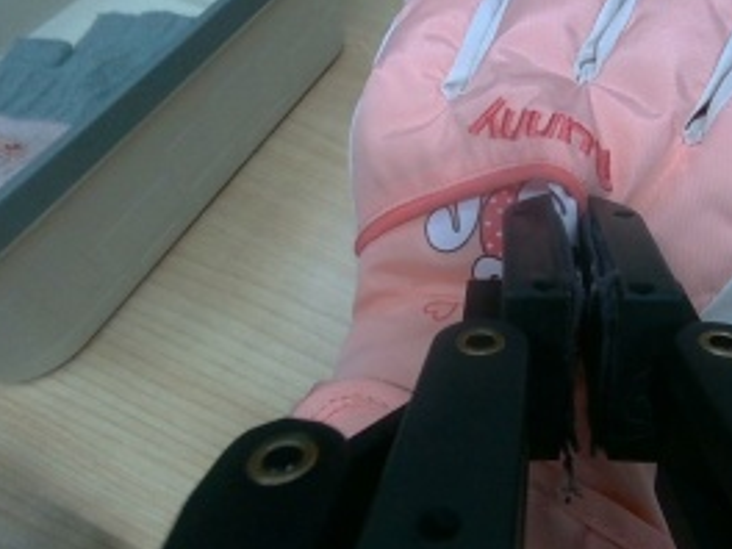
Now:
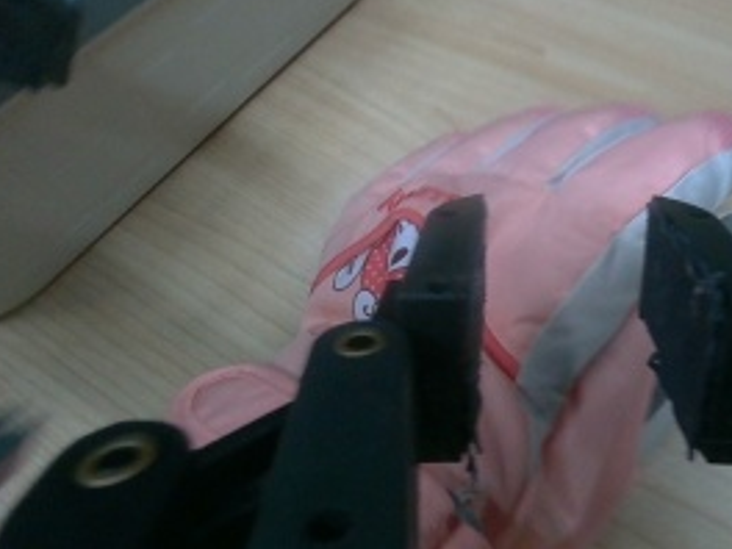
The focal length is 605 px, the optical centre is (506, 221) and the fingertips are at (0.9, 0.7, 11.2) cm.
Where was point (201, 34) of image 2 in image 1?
[214, 107]
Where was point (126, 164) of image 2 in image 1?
[153, 226]
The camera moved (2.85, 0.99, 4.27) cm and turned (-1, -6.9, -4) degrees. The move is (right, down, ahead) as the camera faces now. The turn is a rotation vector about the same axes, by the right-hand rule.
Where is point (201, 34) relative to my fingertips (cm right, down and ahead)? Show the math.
Match in image 1: (214, 107)
Lens distortion: small
Corrected for the turn = (214, 107) rotated by (1, 6.9, 4) degrees = (307, 85)
Parallax in x = 307 - 201 = 106 px
Pixels from centre = 307 - 506 = -199 px
Depth = (focal length * move right - pixels from centre * move ahead) / parallax = (605 * 2.85 - (-199) * 4.27) / 106 = (1724.25 - (-849.73)) / 106 = 2573.98 / 106 = 24.3 cm
Right of the camera = (x - centre x) * depth / focal length = (201 - 506) * 24.3 / 605 = -12.3 cm
Down from the camera = (y - centre y) * depth / focal length = (34 - 221) * 24.3 / 605 = -7.5 cm
Offset = (right, down, depth) - fingertips = (-12.3, -7.5, 24.3) - (0.9, 0.7, 11.2) = (-13.2, -8.2, 13.1) cm
Would closing now pinch that exact spot? no
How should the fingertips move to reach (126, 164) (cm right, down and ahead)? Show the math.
Match in image 1: (153, 226)
Lens distortion: small
Corrected for the turn = (153, 226) rotated by (1, 6.9, 4) degrees = (245, 195)
Parallax in x = 245 - 126 = 119 px
Pixels from centre = 245 - 506 = -261 px
Depth = (focal length * move right - pixels from centre * move ahead) / parallax = (605 * 2.85 - (-261) * 4.27) / 119 = (1724.25 - (-1114.47)) / 119 = 2838.72 / 119 = 23.9 cm
Right of the camera ~ -15.2 cm
Down from the camera ~ -2.2 cm
Offset = (right, down, depth) - fingertips = (-15.2, -2.2, 23.9) - (0.9, 0.7, 11.2) = (-16.1, -2.9, 12.7) cm
Would closing now pinch that exact spot? no
